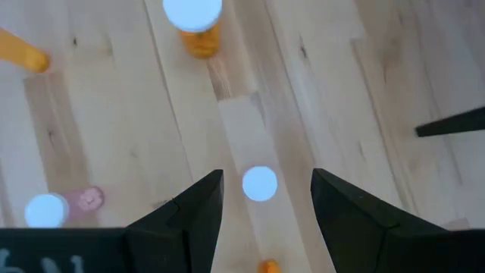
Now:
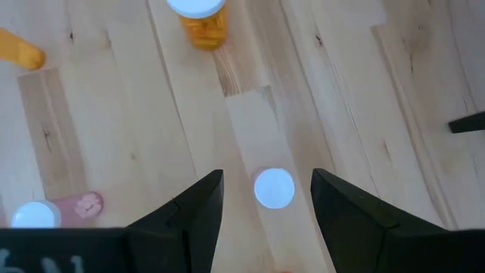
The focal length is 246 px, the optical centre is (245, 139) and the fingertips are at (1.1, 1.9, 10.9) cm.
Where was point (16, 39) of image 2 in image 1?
[22, 43]
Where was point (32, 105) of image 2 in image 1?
[36, 105]
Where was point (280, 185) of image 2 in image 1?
[265, 181]
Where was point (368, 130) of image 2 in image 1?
[346, 133]
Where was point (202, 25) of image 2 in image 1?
[197, 35]
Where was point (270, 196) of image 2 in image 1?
[256, 191]
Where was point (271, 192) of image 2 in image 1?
[257, 187]
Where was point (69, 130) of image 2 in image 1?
[72, 129]
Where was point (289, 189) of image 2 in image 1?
[273, 185]
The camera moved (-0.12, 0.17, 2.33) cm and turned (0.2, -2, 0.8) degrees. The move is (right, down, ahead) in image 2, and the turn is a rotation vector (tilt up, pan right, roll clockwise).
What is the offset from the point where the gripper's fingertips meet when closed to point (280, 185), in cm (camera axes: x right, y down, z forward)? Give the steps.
Same point in image 1: (265, 181)
Lens distortion: small
Without the rotation = (265, 181) rotated by (-0.2, 2, -0.8) degrees = (274, 182)
Disparity in x = 274 − 280 = -6 px, too small to triangulate
Depth by eye ≈ 15.9 cm
Right of the camera = (x − centre x) × depth ÷ focal length = (280 − 245) × 15.9 ÷ 246 = 2.3 cm
Down from the camera = (y − centre y) × depth ÷ focal length = (185 − 139) × 15.9 ÷ 246 = 3.0 cm
From the fingertips = (right, down, depth) − fingertips = (2.3, 3.0, 15.9) − (1.1, 1.9, 10.9) = (1.2, 1.1, 5.0) cm
Between the fingers? no
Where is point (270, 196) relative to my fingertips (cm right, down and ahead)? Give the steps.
Same point in image 1: (256, 191)
Lens distortion: small
Without the rotation = (256, 191) rotated by (-0.2, 2, -0.8) degrees = (265, 192)
Disparity in x = 265 − 270 = -5 px, too small to triangulate
Depth by eye ≈ 15.9 cm
Right of the camera = (x − centre x) × depth ÷ focal length = (270 − 245) × 15.9 ÷ 246 = 1.6 cm
Down from the camera = (y − centre y) × depth ÷ focal length = (196 − 139) × 15.9 ÷ 246 = 3.7 cm
From the fingertips = (right, down, depth) − fingertips = (1.6, 3.7, 15.9) − (1.1, 1.9, 10.9) = (0.5, 1.8, 5.0) cm
Between the fingers? no
